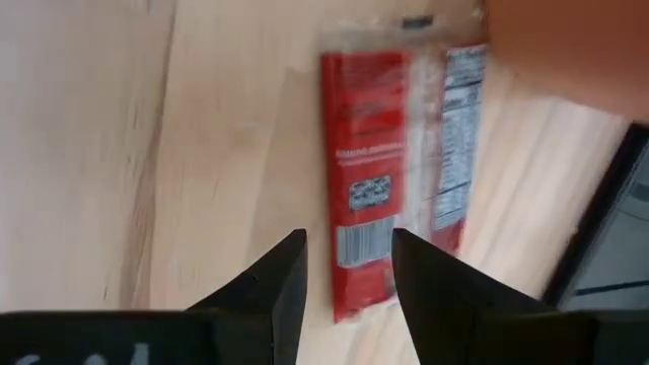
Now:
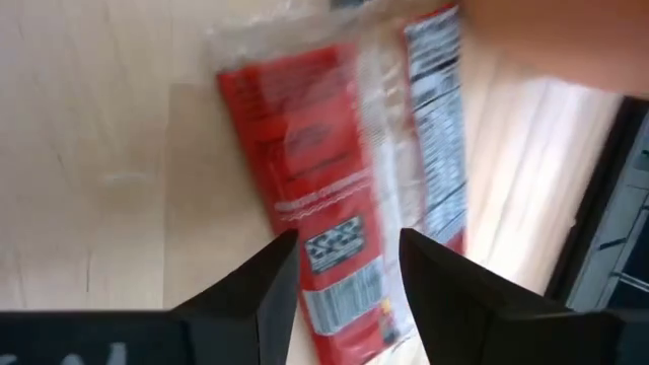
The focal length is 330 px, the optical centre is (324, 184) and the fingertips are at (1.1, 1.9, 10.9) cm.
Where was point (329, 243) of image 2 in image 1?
[365, 190]
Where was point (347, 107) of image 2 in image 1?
[398, 96]
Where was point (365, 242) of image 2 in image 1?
[390, 198]
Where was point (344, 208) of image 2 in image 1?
[382, 166]
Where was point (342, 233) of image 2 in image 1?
[377, 185]
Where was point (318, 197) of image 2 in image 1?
[366, 153]
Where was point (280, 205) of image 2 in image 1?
[339, 152]
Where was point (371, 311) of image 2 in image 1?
[381, 260]
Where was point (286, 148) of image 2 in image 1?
[353, 113]
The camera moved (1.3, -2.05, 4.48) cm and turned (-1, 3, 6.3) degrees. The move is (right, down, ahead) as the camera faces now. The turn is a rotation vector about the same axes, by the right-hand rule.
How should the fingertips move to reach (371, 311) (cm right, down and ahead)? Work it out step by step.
Match in image 1: (381, 260)
Lens distortion: small
With the camera's turn undone = (381, 260) rotated by (1, -3, -6.3) degrees = (371, 248)
Parallax in y = 248 − 311 = -63 px
Pixels from centre = 248 − 184 = 64 px
Depth = (focal length × move down − pixels from centre × move ahead) / parallax = (330 × (-2.05) − 64 × 4.48) / (-63) = (-676.5 − 286.72) / (-63) = -963.22 / (-63) = 15.3 cm
Right of the camera = (x − centre x) × depth / focal length = (371 − 324) × 15.3 / 330 = 2.2 cm
Down from the camera = (y − centre y) × depth / focal length = (311 − 184) × 15.3 / 330 = 5.9 cm
From the fingertips = (right, down, depth) − fingertips = (2.2, 5.9, 15.3) − (1.1, 1.9, 10.9) = (1.1, 4.0, 4.4) cm
Is that point where the fingertips would close? no
